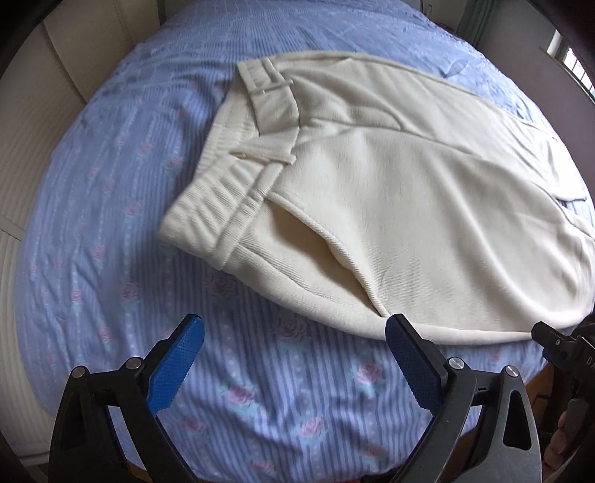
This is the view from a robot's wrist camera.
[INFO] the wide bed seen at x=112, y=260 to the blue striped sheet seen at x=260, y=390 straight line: 19.2 cm
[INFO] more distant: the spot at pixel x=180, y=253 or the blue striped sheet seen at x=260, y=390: the spot at pixel x=180, y=253
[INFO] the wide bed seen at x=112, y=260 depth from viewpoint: 18.2 cm
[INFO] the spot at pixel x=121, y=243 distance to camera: 18.6 cm
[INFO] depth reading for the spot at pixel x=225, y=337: 16.1 cm
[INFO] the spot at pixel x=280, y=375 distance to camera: 15.3 cm
